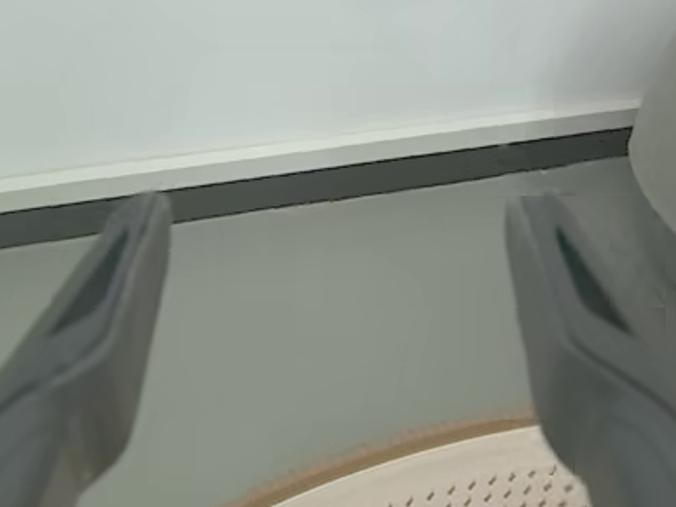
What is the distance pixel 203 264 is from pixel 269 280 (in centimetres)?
5.7

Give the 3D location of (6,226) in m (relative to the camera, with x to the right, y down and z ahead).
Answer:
(-0.269, -0.023, 0.687)

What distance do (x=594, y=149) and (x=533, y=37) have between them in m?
0.161

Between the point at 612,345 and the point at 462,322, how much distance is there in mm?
615

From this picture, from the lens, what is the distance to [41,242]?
0.705m

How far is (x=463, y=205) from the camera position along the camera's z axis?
0.792 meters

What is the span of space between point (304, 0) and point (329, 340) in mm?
263

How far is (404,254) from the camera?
743 millimetres

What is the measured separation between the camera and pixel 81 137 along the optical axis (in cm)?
64.9

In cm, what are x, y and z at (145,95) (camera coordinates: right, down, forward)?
(-14.6, -12.2, 64.3)

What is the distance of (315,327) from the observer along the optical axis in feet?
2.231

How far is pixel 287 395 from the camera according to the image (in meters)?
0.634

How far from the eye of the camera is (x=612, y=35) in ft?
2.447

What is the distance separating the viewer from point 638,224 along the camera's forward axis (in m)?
0.773

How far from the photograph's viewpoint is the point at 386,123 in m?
0.733

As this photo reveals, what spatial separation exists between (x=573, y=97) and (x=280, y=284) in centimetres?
32.6

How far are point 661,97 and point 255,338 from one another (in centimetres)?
35.7

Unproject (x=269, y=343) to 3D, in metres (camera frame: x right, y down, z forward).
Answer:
(-0.051, 0.068, 0.664)
